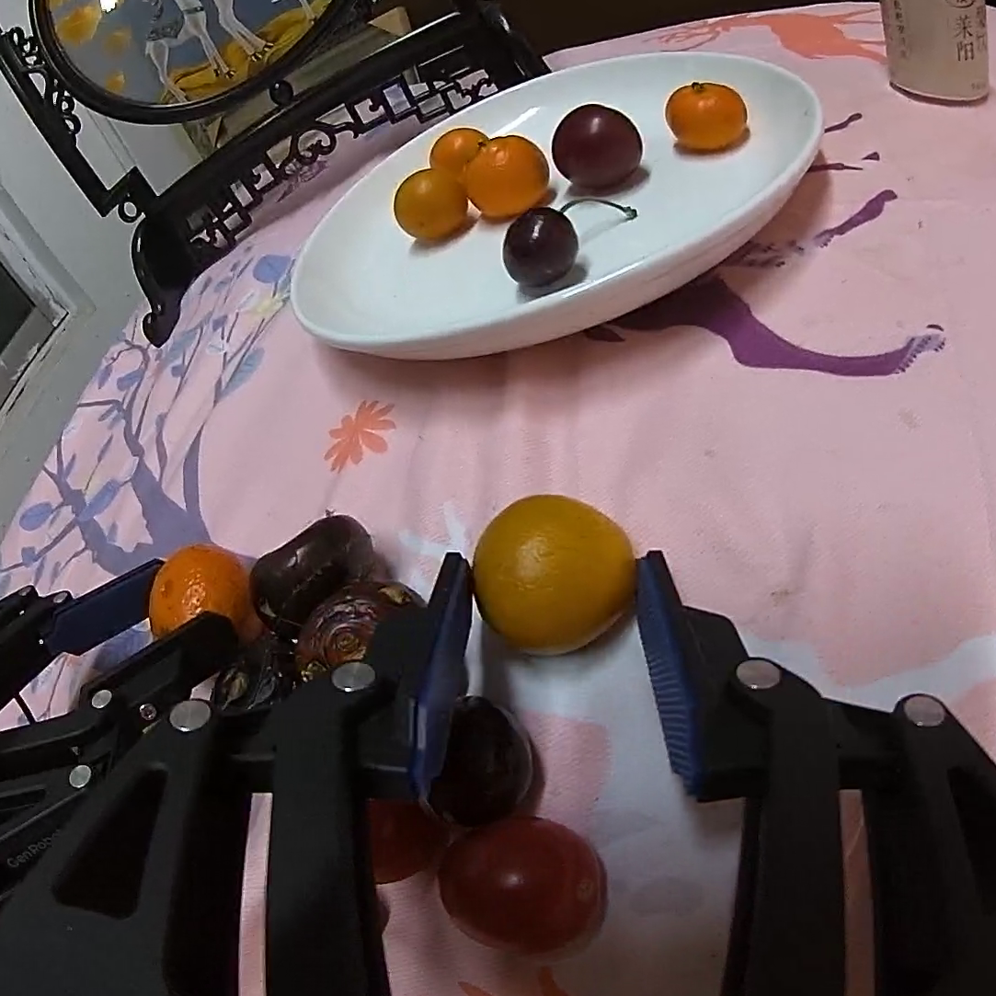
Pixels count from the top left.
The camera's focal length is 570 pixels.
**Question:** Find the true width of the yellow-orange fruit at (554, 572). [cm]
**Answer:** about 3.7 cm

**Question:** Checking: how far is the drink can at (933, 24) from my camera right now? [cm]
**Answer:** about 18.9 cm

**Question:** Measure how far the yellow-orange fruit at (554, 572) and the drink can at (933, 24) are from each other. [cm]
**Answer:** about 32.0 cm

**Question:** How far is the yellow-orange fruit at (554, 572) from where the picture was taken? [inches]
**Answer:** about 4.5 in

